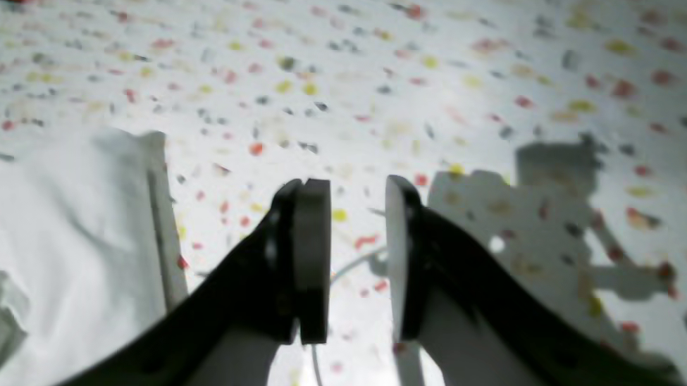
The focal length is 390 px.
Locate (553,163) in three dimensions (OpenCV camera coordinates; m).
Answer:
(0.140, -0.020, 0.256)

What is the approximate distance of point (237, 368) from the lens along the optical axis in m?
0.070

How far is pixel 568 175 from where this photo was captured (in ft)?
0.822

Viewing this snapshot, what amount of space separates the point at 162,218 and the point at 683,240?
37.3 centimetres

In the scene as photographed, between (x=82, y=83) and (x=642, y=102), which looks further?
(x=82, y=83)

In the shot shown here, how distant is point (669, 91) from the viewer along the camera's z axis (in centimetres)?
24.5

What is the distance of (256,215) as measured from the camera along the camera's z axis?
1.011ft

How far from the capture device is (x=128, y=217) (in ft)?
1.071

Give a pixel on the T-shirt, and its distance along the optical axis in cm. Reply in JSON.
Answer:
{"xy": [49, 256], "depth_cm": 32.0}

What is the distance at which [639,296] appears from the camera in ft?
0.719

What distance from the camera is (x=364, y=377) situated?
0.250m

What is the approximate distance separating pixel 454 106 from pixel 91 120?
344 millimetres

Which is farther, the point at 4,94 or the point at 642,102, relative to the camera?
the point at 4,94

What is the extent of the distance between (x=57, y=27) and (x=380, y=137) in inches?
15.79

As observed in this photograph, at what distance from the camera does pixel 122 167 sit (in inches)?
13.52

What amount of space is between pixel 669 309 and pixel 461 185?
0.139 meters

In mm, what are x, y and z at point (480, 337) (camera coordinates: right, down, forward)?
(24, 25, 65)
